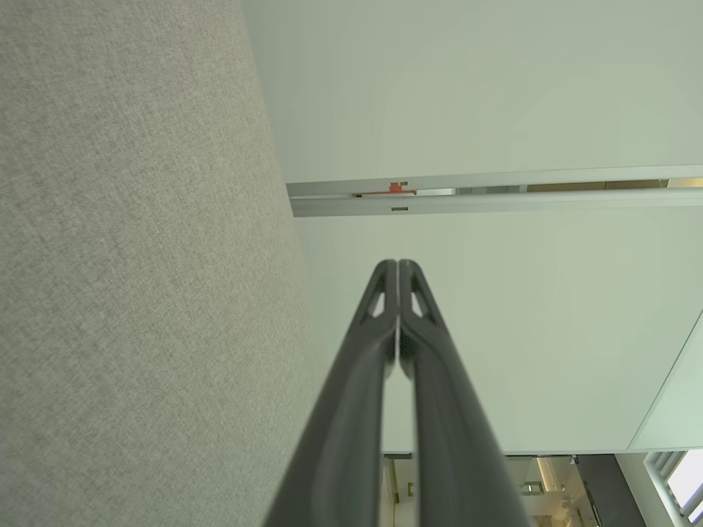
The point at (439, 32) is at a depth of 57 cm.
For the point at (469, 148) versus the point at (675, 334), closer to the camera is the point at (469, 148).
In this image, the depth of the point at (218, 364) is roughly 27 cm.
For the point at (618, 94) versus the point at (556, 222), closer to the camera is the point at (618, 94).
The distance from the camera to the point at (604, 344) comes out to 88 cm.
